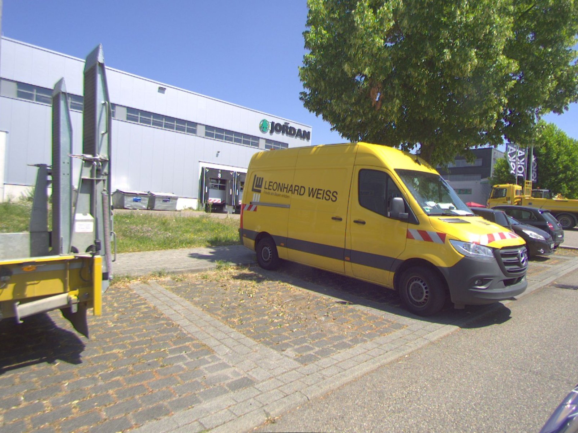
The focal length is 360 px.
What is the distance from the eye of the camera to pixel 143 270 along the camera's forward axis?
21.4ft

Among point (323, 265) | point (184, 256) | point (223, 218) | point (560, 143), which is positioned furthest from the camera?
point (560, 143)

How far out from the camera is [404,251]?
5270mm

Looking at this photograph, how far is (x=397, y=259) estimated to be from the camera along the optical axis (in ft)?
17.5

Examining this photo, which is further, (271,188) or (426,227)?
(271,188)

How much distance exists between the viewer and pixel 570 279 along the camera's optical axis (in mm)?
7740

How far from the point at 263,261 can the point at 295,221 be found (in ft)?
4.50

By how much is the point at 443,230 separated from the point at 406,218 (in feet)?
1.81

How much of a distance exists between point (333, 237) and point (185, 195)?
99.2 feet

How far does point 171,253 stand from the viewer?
8.49 meters

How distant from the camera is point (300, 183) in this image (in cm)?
710

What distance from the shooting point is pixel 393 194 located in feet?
18.6

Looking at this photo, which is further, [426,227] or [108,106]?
[426,227]

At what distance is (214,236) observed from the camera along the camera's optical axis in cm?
1090

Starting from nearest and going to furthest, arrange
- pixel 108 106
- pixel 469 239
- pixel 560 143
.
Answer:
pixel 108 106 < pixel 469 239 < pixel 560 143

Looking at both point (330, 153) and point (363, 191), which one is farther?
point (330, 153)

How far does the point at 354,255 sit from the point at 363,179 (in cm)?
124

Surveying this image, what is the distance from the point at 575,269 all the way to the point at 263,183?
818 centimetres

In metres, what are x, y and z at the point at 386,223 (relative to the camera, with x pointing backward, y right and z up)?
(-5.54, 1.51, -0.10)

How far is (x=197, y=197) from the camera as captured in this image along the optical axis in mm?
35352

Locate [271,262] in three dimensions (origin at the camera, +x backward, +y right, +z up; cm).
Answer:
(-766, -37, -94)

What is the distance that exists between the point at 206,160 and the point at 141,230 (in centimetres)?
2615

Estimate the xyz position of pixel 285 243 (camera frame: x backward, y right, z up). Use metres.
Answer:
(-7.33, -0.06, -0.52)
